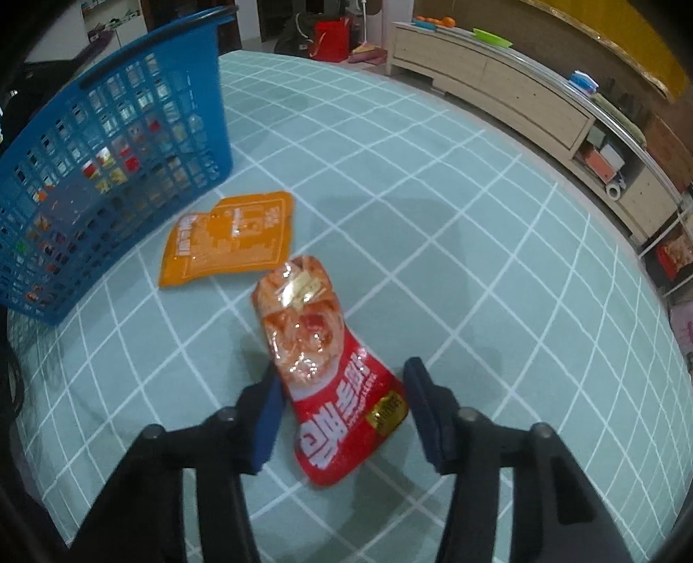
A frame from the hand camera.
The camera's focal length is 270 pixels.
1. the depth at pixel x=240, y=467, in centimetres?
6.0 cm.
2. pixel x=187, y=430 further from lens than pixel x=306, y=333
No.
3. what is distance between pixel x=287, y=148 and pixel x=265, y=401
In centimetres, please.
17.7 cm.
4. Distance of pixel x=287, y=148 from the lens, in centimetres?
18.6 cm.
